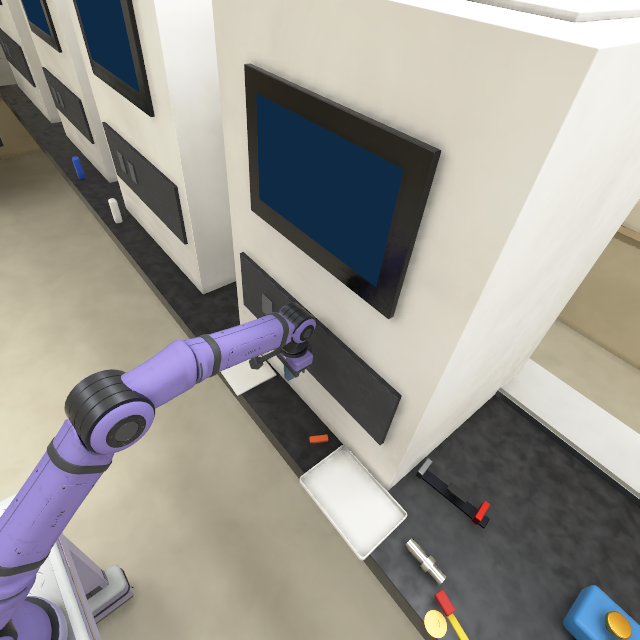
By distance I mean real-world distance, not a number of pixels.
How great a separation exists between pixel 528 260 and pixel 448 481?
78.7 cm

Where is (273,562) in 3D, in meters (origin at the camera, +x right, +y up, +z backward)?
(-0.209, -1.088, -1.795)

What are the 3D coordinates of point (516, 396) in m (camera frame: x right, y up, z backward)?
(0.766, -0.298, -1.561)

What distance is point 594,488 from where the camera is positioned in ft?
4.045

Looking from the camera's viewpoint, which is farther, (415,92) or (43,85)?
(43,85)

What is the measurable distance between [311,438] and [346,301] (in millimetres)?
542

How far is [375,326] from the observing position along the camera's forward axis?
2.898 feet

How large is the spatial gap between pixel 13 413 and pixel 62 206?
2.285 m

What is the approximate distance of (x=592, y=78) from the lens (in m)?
0.433

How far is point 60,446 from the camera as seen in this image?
60.9 centimetres

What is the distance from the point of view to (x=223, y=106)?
3.271 ft

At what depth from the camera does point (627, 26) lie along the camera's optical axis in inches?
21.43

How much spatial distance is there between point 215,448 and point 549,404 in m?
1.614

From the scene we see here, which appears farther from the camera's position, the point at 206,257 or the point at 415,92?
the point at 206,257

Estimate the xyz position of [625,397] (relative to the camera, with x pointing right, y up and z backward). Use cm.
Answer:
(200.6, -50.9, -262.7)

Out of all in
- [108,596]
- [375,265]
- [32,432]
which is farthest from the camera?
[32,432]

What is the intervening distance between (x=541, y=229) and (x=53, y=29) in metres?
2.401

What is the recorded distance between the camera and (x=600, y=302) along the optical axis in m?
2.826

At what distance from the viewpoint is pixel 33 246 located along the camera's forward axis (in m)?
3.261

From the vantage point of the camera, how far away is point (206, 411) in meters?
2.311

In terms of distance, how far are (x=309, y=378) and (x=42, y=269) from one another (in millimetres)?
2826

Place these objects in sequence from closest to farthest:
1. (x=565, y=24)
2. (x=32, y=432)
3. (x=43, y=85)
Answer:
(x=565, y=24), (x=32, y=432), (x=43, y=85)
